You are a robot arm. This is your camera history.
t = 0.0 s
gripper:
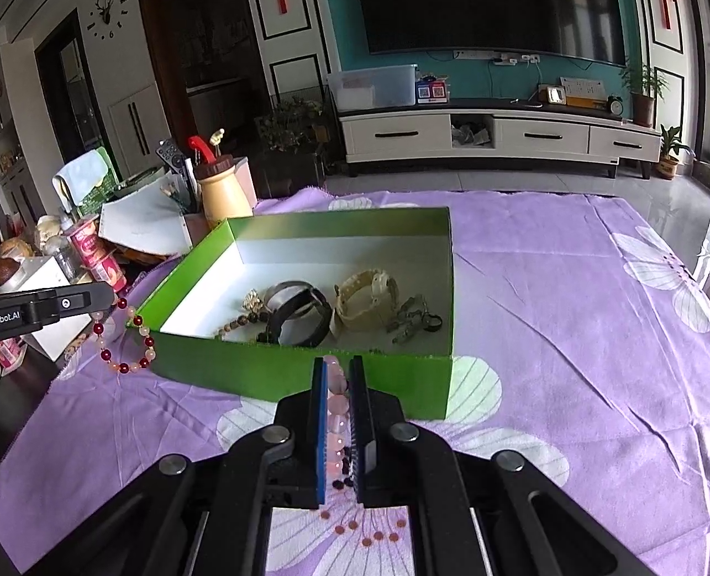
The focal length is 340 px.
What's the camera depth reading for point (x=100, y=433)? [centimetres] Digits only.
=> 24
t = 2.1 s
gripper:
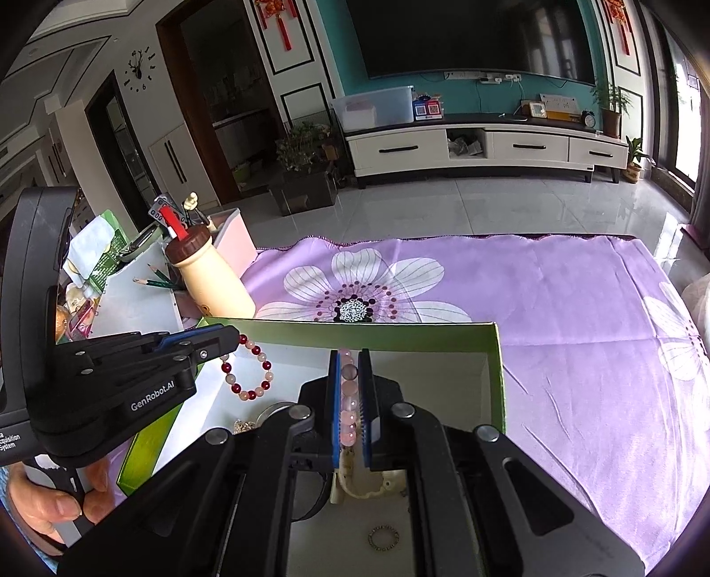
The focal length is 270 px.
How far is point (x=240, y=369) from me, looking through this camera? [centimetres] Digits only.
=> 28
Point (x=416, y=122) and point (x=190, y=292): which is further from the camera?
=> point (x=416, y=122)
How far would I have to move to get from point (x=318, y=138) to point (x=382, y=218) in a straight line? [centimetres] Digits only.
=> 75
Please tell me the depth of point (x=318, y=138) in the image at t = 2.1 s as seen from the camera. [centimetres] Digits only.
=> 161
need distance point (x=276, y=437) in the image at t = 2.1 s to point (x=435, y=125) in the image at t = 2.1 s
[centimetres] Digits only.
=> 168
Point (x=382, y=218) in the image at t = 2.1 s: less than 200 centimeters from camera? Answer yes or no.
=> Yes
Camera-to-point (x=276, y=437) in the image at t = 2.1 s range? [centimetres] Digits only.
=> 6
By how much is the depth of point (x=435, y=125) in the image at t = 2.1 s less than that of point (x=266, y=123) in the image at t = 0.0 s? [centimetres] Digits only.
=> 49
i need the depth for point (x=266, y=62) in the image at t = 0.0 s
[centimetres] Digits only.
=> 180
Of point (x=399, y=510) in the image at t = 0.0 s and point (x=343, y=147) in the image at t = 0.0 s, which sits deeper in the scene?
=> point (x=343, y=147) in the image at t = 0.0 s
